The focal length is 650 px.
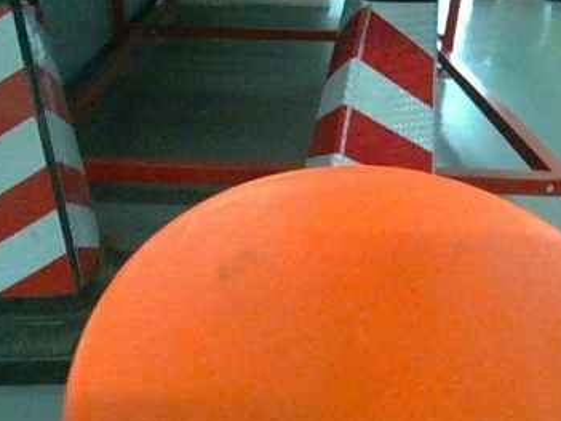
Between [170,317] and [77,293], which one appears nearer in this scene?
[170,317]

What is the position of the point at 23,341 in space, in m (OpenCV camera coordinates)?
(-0.367, 0.187, 0.888)

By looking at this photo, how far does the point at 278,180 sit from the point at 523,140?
5.004 feet

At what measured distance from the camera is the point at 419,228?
0.284 ft

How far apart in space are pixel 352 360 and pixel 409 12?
0.851m

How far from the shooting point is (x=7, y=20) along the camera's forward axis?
78.8cm

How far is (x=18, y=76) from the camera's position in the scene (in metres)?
0.810

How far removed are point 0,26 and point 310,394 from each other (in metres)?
0.832

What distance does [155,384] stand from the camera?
2.94 inches

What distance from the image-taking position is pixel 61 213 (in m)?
0.882

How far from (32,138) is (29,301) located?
0.240 meters

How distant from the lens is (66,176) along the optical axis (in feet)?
2.958

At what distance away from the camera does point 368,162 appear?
918 mm

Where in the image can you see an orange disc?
[397,413]

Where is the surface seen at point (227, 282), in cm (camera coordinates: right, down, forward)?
(-0.7, 0.9, 8.1)

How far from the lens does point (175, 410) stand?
73mm

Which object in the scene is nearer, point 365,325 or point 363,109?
point 365,325
